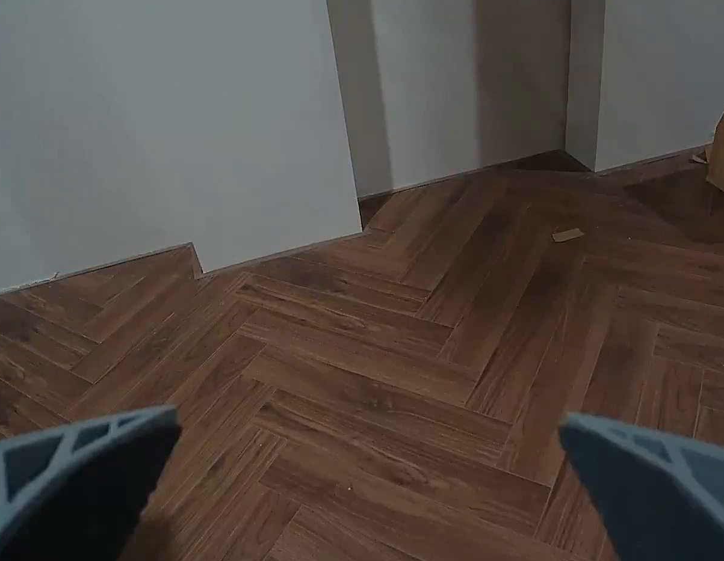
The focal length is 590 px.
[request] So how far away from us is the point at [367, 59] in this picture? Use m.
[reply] Approximately 1.676 meters.
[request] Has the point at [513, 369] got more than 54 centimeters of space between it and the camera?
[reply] Yes.
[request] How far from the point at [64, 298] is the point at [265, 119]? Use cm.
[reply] Approximately 81.3 centimeters.
